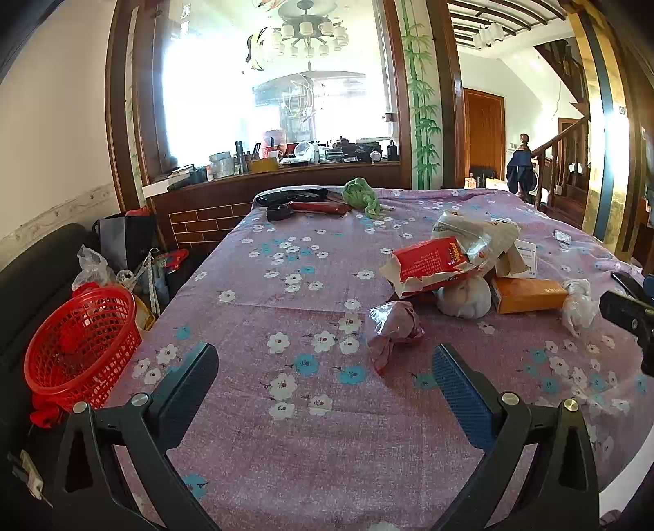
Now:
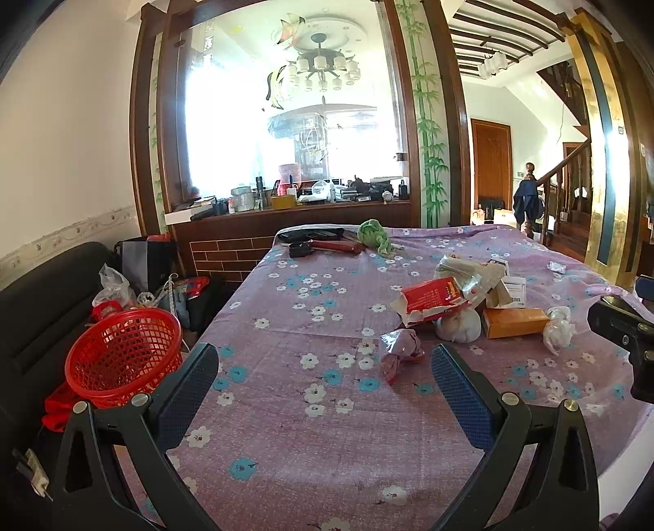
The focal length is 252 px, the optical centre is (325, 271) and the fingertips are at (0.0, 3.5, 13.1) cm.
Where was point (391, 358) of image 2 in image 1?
[381, 342]
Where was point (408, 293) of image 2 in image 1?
[402, 256]
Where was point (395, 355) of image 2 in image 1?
[386, 338]
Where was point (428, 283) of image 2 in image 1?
[426, 243]
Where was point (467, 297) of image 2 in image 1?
[475, 263]
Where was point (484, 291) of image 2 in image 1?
[494, 256]
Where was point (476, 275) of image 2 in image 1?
[485, 236]
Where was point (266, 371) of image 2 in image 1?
[226, 358]
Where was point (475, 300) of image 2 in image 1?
[484, 265]
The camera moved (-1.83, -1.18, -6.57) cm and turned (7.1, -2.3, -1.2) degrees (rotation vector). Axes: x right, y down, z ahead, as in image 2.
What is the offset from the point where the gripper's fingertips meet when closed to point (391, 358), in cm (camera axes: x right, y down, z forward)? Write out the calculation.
Match in image 1: (381, 342)
Lens distortion: too large to triangulate
Depth by eye ~ 24.0 cm
Right of the camera ~ 6.7 cm
Down from the camera ~ 8.8 cm
From the fingertips = (right, down, depth) - fingertips = (6.7, 8.8, 24.0) - (0.0, 3.5, 13.1) = (6.7, 5.3, 10.9) cm
Between the fingers? no
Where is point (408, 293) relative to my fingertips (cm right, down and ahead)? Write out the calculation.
Match in image 1: (402, 256)
Lens distortion: small
Without the rotation = (402, 256) rotated by (-7.1, 2.3, 1.2) degrees = (413, 289)
Parallax in x = 413 - 408 = 5 px, too small to triangulate
Depth by eye ~ 31.0 cm
Right of the camera ~ 10.7 cm
Down from the camera ~ 2.8 cm
From the fingertips = (right, down, depth) - fingertips = (10.7, 2.8, 31.0) - (0.0, 3.5, 13.1) = (10.7, -0.7, 17.9) cm
Between the fingers? no
